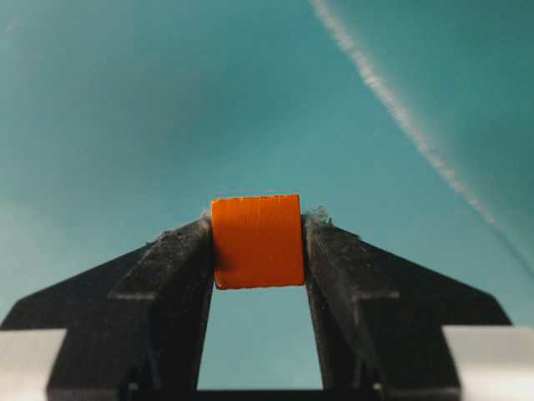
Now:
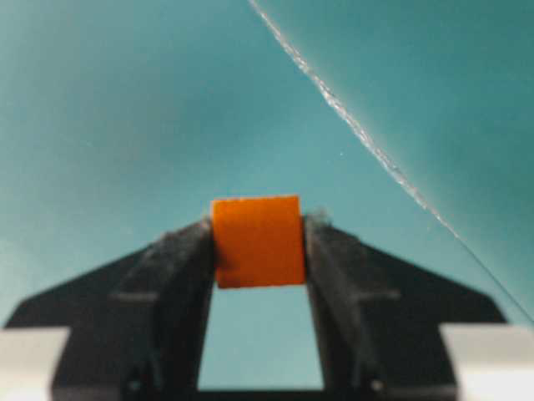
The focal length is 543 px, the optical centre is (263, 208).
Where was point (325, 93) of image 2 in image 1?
[363, 71]
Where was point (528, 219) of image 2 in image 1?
out of view
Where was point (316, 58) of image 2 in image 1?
[356, 35]
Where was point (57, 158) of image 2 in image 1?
[90, 126]
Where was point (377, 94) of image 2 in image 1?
[416, 73]
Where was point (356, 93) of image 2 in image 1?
[395, 71]
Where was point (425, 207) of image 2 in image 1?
[459, 189]
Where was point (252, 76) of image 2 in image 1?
[289, 51]
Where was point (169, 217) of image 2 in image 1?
[201, 190]
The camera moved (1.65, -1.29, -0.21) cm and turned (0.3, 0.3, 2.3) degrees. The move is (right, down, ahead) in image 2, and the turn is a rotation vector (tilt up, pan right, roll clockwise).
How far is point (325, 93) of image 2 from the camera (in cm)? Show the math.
Match in image 1: (363, 71)
Lens distortion: small
Corrected for the turn = (363, 71) rotated by (-0.3, -0.3, -2.3) degrees = (354, 70)
Parallax in x = 354 - 325 = 29 px
Pixels from centre = 354 - 263 = 91 px
Depth = (focal length * move right - pixels from centre * move ahead) / parallax = (543 * 1.65 - 91 * (-0.21)) / 29 = (895.95 - (-19.11)) / 29 = 915.06 / 29 = 31.6 cm
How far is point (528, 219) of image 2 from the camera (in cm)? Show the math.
Match in image 1: out of view, so can't triangulate
Estimated depth ≈ 29.1 cm
